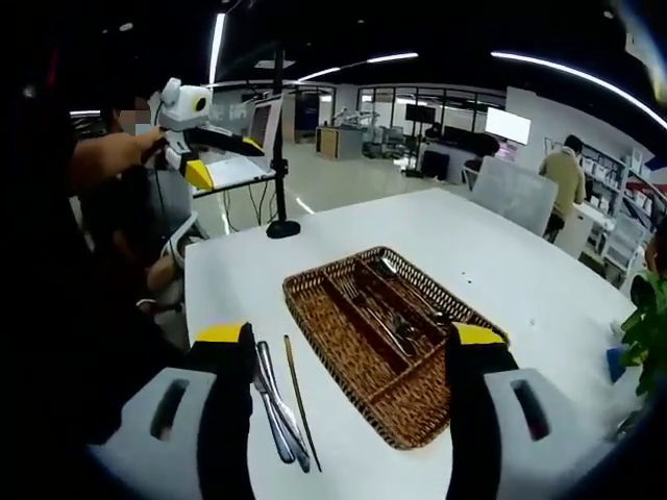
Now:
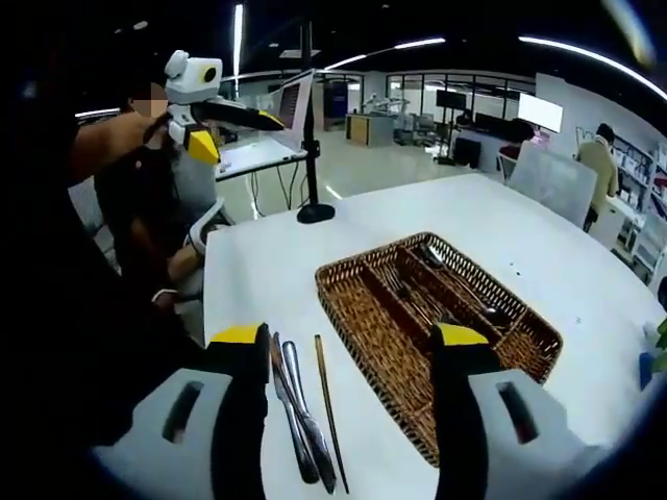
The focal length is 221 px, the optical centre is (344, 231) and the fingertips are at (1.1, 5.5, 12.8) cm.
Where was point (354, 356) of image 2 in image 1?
[317, 352]
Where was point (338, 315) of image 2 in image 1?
[301, 317]
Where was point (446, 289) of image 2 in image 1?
[396, 296]
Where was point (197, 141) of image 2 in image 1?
[193, 169]
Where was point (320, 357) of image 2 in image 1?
[289, 353]
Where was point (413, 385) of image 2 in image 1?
[369, 377]
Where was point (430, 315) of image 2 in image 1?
[384, 318]
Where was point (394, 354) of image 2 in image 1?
[351, 351]
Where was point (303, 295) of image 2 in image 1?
[272, 301]
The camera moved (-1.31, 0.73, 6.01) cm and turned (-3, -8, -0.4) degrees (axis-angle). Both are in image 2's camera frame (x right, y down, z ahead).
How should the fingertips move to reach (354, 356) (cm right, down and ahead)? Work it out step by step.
Same point in image 1: (317, 352)
Lens distortion: too large to triangulate
Depth by eye: about 25.8 cm
Right of the camera: about 1.3 cm
Down from the camera: about 16.5 cm
Offset = (right, down, depth) - fingertips = (1.3, 16.5, 25.8) - (1.1, 5.5, 12.8) = (0.2, 11.0, 13.0) cm
Would the fingertips close on that exact spot? no
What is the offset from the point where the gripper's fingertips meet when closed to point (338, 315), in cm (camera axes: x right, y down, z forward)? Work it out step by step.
Same point in image 1: (301, 317)
Lens distortion: too large to triangulate
Depth by eye: about 27.1 cm
Right of the camera: about -0.9 cm
Down from the camera: about 10.8 cm
Offset = (right, down, depth) - fingertips = (-0.9, 10.8, 27.1) - (1.1, 5.5, 12.8) = (-2.0, 5.3, 14.3) cm
Would the fingertips close on that exact spot? no
